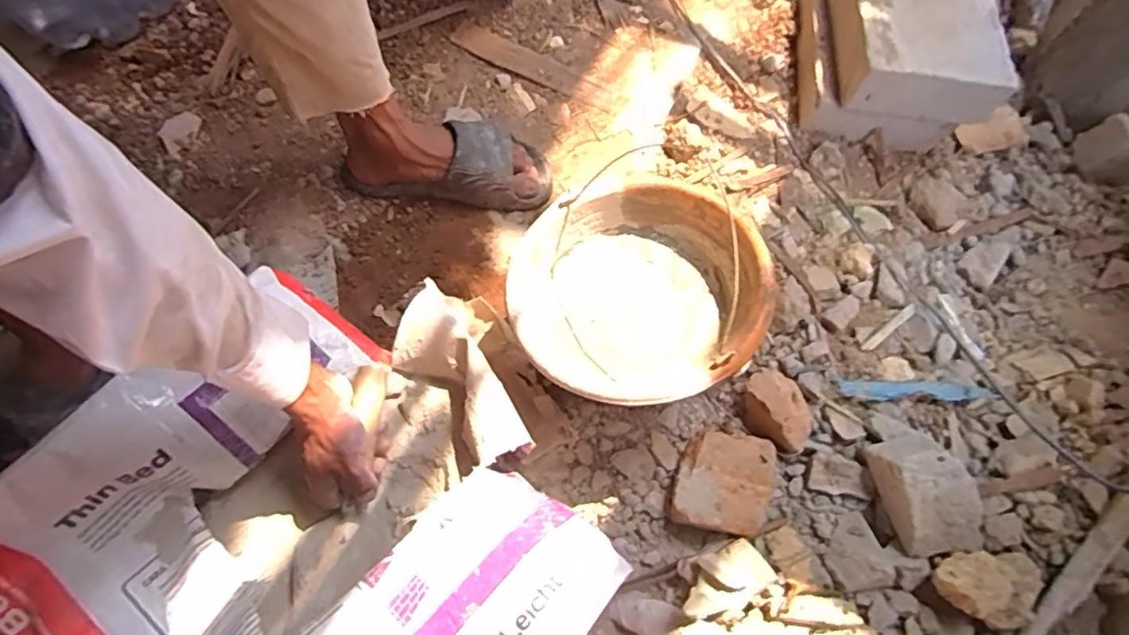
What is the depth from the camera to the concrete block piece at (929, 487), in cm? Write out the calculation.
Edge pixels: (907, 433), (953, 551)
Actual size across the line of sight ≈ 13.4 cm
Apparent size = √((953 − 907)² + (551 − 433)²) = 127 px
Focal length ≈ 600 px
Distance from the camera = focal length × actual size ÷ apparent size = 600 × 13.4 ÷ 127 = 63.3 cm
